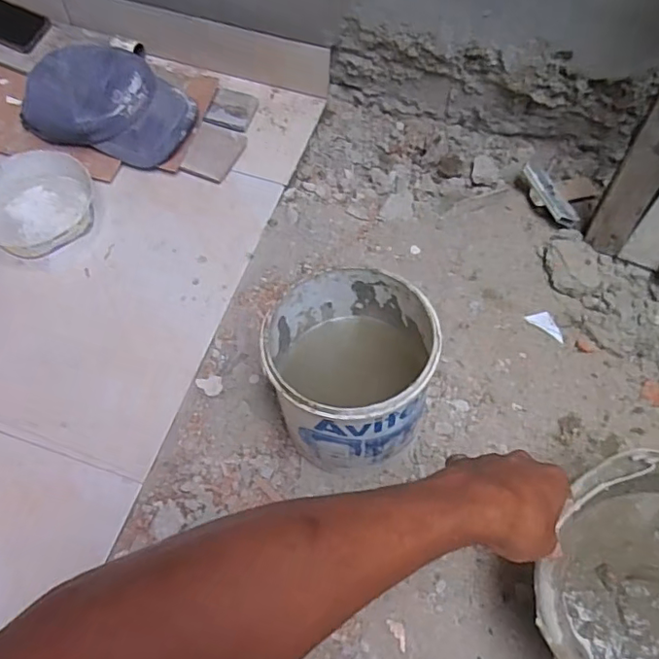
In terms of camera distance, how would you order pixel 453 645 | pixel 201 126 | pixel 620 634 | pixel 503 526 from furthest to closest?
pixel 201 126
pixel 453 645
pixel 620 634
pixel 503 526

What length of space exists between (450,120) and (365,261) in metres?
0.30

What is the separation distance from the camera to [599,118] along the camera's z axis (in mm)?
839

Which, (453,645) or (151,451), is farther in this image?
(151,451)

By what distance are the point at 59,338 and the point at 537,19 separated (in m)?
0.77

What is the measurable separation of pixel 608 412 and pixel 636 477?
18.3cm

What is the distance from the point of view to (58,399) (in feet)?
2.39

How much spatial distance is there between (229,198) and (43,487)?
472 millimetres

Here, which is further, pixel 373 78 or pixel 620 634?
pixel 373 78

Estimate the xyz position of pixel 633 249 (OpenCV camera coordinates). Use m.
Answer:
(0.427, -0.113, 0.797)

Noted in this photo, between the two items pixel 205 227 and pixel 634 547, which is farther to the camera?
pixel 205 227

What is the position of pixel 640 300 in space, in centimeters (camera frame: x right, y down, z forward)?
(43.4, -4.0, 79.3)

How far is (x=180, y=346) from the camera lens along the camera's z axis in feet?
2.48

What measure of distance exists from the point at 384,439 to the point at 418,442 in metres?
0.11

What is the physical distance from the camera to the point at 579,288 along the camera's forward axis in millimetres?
780

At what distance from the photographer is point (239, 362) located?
748 millimetres

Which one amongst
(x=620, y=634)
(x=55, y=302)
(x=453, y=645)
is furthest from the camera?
(x=55, y=302)

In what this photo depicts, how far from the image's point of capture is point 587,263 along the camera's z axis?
31.10 inches

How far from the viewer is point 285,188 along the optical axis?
0.88 m

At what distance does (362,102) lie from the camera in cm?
94.8

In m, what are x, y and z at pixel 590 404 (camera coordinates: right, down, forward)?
(0.332, 0.096, 0.720)

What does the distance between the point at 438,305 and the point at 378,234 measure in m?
0.16

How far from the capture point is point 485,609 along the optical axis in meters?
0.60
